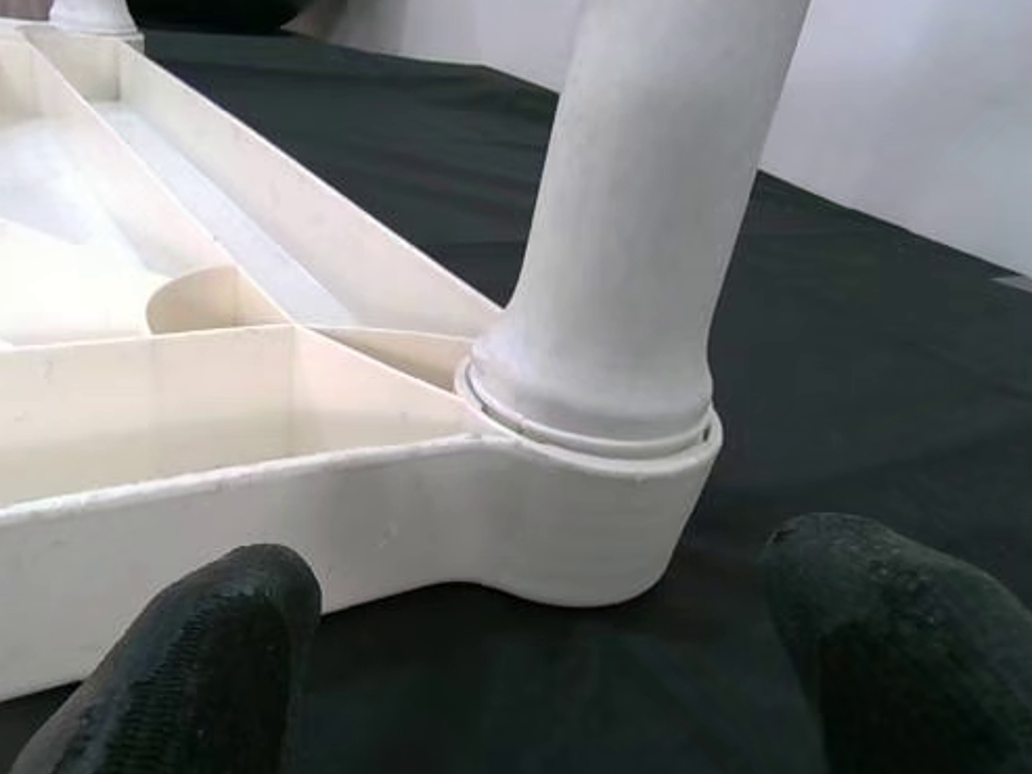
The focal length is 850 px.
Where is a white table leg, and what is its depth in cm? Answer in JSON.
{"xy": [591, 365], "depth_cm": 15.2}
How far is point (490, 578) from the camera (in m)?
0.173
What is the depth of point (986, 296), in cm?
46.4
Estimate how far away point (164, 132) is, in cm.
39.6
